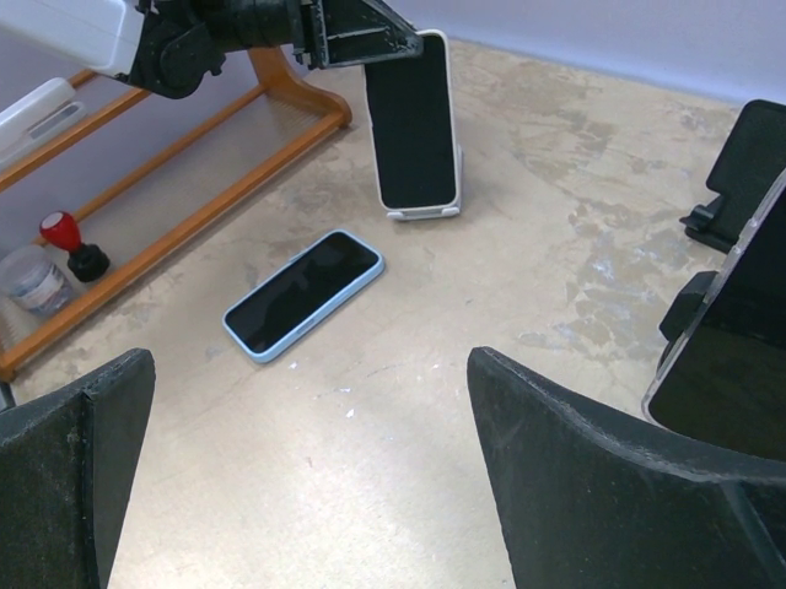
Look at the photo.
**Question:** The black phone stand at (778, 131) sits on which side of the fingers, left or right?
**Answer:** The black phone stand at (778, 131)? right.

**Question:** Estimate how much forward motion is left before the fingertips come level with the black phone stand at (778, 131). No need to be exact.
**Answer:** Still 23 centimetres.

